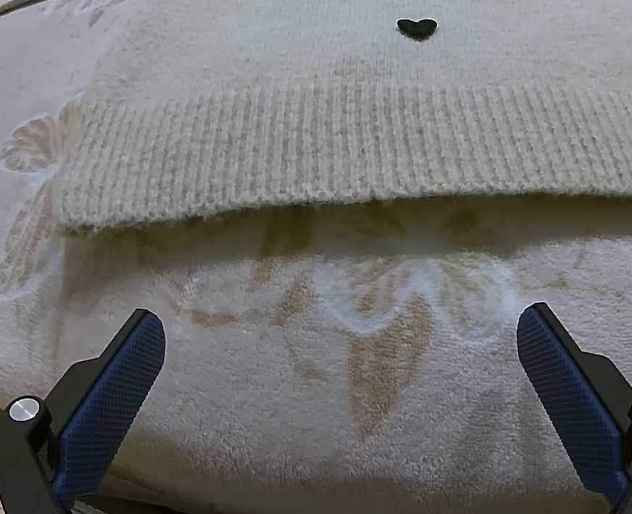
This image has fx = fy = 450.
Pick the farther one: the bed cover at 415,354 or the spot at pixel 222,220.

spot at pixel 222,220

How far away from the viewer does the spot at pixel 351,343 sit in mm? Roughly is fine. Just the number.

114

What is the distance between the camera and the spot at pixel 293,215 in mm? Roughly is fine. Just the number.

135

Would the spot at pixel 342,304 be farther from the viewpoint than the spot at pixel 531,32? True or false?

False.

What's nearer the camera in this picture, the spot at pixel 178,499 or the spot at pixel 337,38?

spot at pixel 178,499

